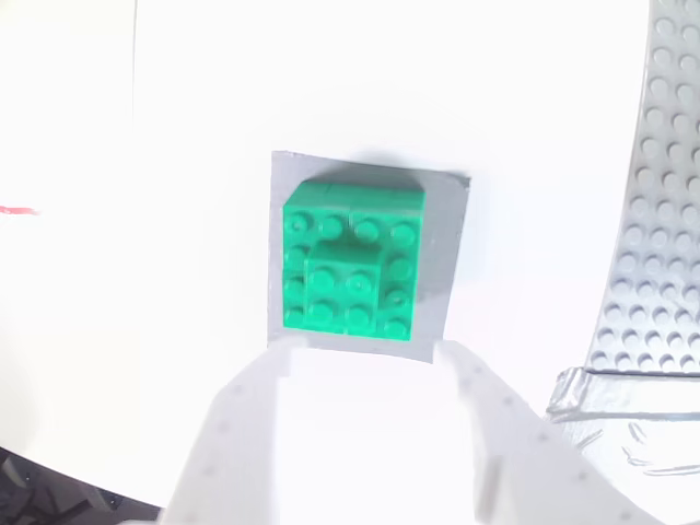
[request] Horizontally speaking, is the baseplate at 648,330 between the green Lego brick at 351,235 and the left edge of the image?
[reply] No.
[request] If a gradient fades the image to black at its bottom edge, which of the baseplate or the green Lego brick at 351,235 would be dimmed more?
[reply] The baseplate.
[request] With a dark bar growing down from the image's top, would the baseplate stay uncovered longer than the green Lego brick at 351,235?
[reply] Yes.
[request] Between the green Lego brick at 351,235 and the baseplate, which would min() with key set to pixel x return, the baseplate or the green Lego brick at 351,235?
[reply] The green Lego brick.
